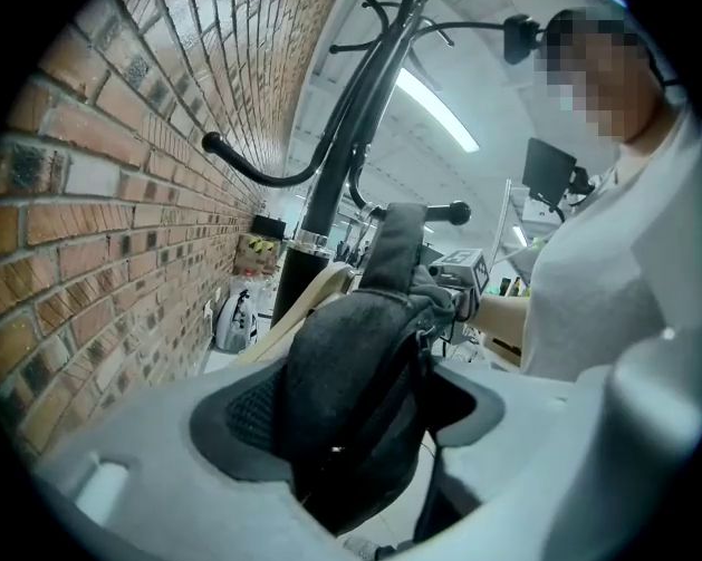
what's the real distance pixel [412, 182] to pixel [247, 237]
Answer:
~3.565 m
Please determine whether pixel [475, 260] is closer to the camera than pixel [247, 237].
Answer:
yes
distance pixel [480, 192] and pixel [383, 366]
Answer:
~3.892 m
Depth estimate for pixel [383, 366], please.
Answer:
~0.087 m
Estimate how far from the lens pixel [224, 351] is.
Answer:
~1.016 m
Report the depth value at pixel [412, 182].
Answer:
~3.361 m
